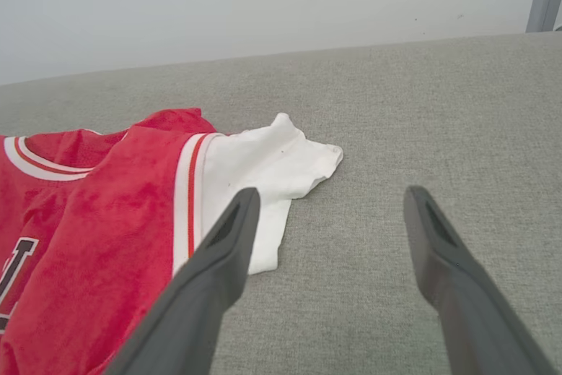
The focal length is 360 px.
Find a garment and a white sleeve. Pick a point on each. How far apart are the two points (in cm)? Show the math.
Garment: pixel (59, 227), depth ≈ 21.5 cm
White sleeve: pixel (264, 159), depth ≈ 25.4 cm
Offset across the image ≈ 12.6 cm
Depth offset = 25.4 - 21.5 = 3.9 cm
Straight-line distance = √(offset across the image² + depth offset²) = √(12.6² + 3.9²) = 13.2 cm
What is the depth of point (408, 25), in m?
0.548
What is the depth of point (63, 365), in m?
0.173
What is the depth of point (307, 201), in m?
0.249
